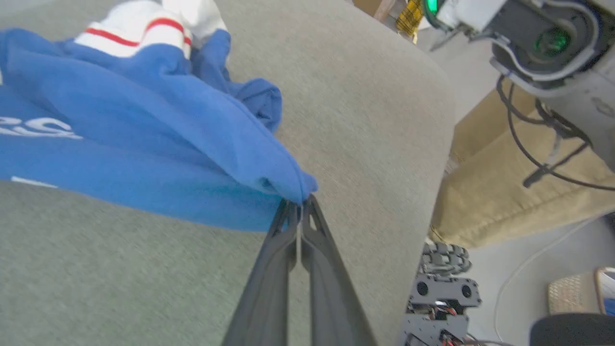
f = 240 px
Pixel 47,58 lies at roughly 13.6 centimeters from the camera.
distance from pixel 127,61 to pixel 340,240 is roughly 19.7 centimeters
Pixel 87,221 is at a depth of 13.8 centimeters.
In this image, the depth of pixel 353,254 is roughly 19.2 centimeters.
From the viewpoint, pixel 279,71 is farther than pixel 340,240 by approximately 6.7 centimeters.
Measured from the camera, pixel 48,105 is 14.0 centimeters away.
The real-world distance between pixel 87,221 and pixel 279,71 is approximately 21.1 centimeters.
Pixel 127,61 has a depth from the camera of 14.7 centimeters.
